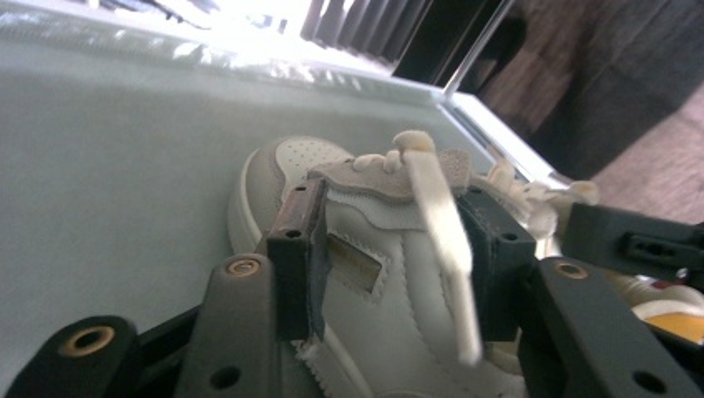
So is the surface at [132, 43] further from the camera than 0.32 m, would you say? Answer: no
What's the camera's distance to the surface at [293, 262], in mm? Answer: 76
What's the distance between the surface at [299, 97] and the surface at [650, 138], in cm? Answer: 116.2
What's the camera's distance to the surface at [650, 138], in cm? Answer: 101.4
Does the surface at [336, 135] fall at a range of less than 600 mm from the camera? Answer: yes
